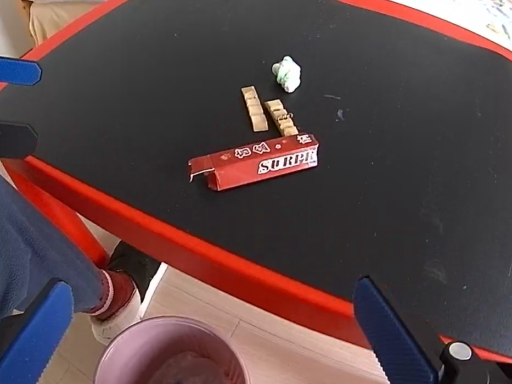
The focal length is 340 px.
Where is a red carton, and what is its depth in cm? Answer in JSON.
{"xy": [282, 155], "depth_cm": 23.3}
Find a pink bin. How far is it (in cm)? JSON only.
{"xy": [135, 354], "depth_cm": 46.6}
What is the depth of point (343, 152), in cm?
24.7
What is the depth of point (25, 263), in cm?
29.7
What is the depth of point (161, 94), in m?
0.31
